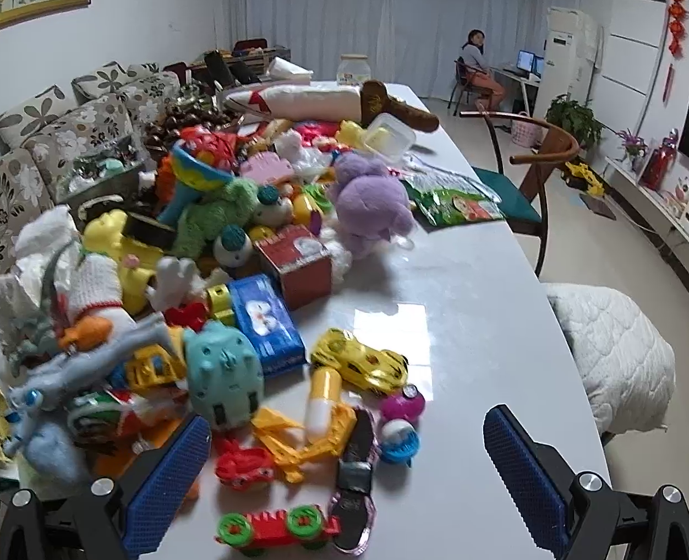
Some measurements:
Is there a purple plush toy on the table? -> Yes, a purple plush toy is sitting on the table.
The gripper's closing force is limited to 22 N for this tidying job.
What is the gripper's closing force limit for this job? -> The closing force is limited to 22 N.
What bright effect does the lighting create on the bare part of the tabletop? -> It leaves a bright white reflection on the glossy surface.
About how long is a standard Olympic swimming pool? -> 50 metres
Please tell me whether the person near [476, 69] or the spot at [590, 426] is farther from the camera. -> the person near [476, 69]
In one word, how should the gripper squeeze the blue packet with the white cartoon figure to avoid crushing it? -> Gently
